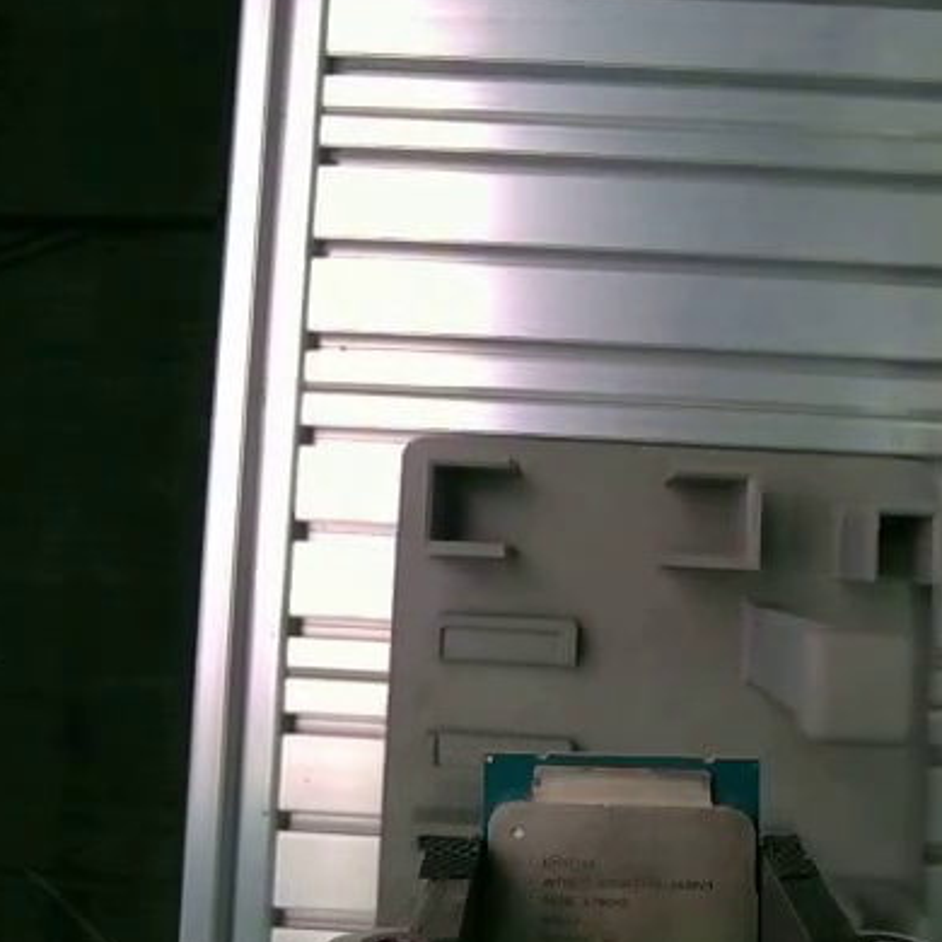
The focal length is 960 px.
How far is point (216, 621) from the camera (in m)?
0.397
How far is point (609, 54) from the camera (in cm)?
40.6
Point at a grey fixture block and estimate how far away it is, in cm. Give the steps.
Location: (846, 684)
Edges: (815, 737), (836, 628)
Span in pixels = √((836 - 815)² + (737 - 628)²) = 111 px
True span ≈ 2.9 cm
Distance = focal length × true span / span in pixels = 960 × 2.9 / 111 = 25.1 cm
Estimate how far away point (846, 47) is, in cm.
40.4
